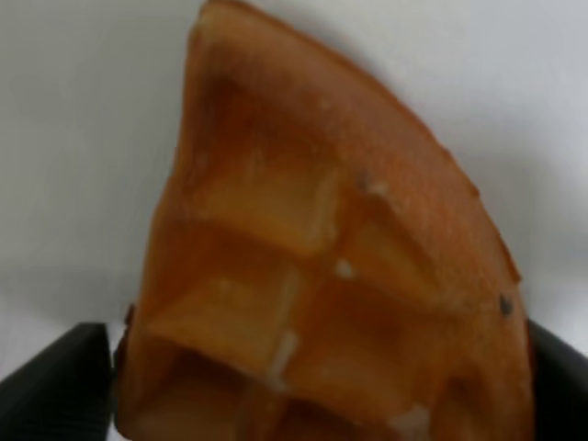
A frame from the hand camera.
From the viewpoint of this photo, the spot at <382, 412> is 0.083 metres away.
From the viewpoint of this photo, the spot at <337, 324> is 0.085 metres away.
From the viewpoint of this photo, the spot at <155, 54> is 0.110 metres away.
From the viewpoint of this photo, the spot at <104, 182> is 0.120 metres away.
